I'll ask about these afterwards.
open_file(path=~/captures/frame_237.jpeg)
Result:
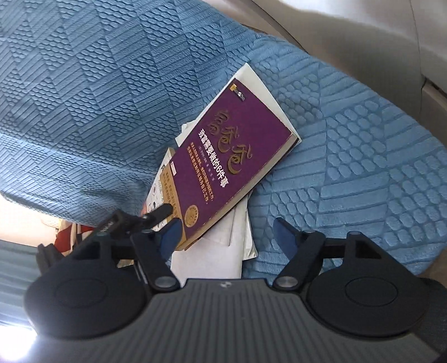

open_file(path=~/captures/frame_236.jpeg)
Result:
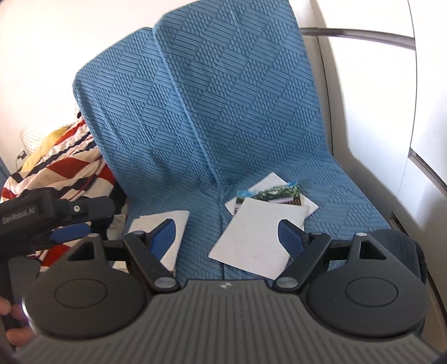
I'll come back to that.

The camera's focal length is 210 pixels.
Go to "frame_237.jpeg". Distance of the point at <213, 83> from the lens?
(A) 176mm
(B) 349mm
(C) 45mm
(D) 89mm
B
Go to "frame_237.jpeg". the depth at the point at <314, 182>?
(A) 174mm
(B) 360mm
A
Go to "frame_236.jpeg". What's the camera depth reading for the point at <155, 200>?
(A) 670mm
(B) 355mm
A
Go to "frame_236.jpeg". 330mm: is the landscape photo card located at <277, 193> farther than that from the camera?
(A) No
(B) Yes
B
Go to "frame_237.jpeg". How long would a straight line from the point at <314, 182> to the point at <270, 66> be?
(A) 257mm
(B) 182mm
B
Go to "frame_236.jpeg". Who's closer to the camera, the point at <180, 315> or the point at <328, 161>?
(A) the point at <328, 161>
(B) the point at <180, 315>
B
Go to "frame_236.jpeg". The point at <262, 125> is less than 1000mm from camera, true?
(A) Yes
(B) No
A
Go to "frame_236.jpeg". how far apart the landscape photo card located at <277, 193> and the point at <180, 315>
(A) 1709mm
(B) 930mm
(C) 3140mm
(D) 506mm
D
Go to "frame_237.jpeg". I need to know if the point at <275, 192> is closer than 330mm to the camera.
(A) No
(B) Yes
B
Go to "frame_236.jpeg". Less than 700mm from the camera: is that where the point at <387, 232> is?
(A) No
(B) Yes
B
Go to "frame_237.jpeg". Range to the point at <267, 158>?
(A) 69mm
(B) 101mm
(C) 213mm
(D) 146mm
C
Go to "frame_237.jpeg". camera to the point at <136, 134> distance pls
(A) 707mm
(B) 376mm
B
